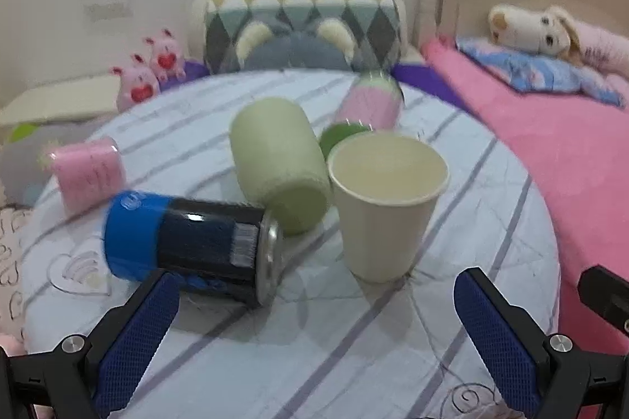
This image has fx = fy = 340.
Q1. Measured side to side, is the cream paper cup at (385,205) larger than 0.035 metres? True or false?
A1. true

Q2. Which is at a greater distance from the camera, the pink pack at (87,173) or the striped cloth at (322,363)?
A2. The pink pack is farther.

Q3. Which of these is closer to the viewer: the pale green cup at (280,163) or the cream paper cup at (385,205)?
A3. The cream paper cup is nearer the lens.

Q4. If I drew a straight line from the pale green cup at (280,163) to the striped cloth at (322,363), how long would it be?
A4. Best guess: 13.8 centimetres.

